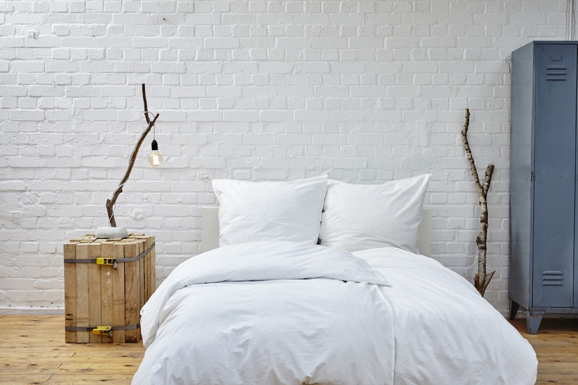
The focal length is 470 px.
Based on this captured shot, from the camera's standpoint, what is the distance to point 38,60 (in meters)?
3.11

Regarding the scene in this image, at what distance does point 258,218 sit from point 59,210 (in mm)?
1459

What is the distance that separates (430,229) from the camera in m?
3.05

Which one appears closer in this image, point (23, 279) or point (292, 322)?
point (292, 322)

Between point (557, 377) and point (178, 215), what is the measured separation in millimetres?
2351

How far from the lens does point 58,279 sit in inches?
125

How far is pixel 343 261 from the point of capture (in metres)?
1.90

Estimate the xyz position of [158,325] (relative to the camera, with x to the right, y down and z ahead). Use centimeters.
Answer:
(-52, 53, 186)

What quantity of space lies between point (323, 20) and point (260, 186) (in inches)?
47.4

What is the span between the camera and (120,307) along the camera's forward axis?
263 centimetres

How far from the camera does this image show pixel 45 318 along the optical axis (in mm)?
3105

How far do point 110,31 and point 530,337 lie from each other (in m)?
3.29

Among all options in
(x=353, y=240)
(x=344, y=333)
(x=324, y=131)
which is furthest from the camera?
(x=324, y=131)

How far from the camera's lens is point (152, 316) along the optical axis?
1881 millimetres

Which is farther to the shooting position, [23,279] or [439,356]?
[23,279]

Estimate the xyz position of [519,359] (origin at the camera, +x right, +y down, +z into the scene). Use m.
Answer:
(0.80, 0.58, 1.62)

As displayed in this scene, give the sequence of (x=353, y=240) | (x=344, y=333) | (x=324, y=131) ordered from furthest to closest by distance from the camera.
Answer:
1. (x=324, y=131)
2. (x=353, y=240)
3. (x=344, y=333)

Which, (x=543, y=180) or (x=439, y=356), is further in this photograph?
(x=543, y=180)

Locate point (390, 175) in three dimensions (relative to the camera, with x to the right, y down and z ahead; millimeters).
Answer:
(690, -113, 3160)

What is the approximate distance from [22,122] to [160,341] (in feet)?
7.55

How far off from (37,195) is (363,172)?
2.21 metres

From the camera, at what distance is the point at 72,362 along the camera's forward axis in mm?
2383

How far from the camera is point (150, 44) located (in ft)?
10.2
